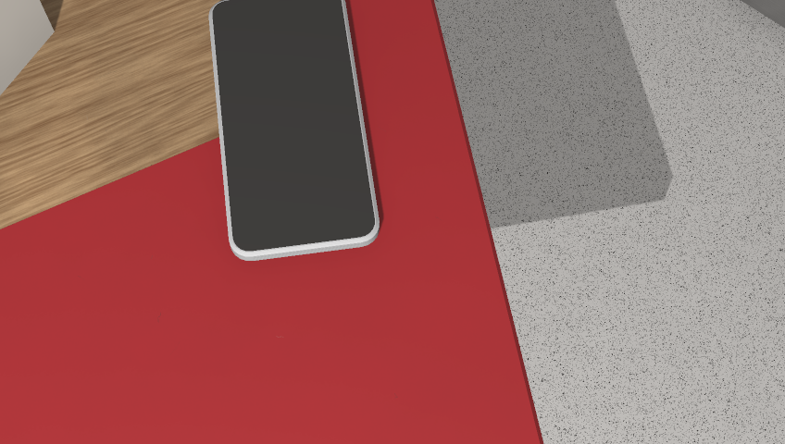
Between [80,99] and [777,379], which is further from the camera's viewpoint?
[777,379]

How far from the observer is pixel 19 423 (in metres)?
0.461

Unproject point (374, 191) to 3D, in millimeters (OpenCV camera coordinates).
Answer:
(-8, -14, 501)

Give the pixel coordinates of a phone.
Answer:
[291, 129]

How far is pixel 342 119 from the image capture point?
0.515 metres

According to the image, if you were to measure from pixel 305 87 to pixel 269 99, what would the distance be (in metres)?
0.018

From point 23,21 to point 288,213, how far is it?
0.521 ft

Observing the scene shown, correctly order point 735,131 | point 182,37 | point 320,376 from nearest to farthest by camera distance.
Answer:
1. point 320,376
2. point 182,37
3. point 735,131

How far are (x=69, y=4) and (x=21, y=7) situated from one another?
4.3 cm

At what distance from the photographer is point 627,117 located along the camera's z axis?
4.950ft

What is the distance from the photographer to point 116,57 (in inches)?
21.19

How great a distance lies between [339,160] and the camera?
506 mm

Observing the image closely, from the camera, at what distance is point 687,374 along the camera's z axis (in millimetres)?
1353

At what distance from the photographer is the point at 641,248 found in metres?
1.425

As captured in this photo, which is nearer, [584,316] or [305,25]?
[305,25]

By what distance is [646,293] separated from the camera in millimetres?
1398

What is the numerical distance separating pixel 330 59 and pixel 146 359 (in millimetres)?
168

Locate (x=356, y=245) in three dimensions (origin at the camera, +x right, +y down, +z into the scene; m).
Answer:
(-0.016, 0.011, 0.493)
